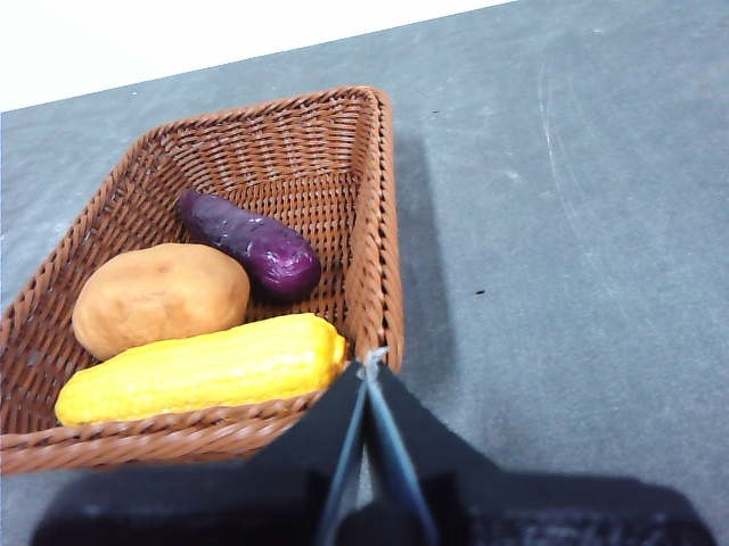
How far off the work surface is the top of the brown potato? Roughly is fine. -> 73 mm
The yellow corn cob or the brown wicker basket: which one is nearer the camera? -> the yellow corn cob
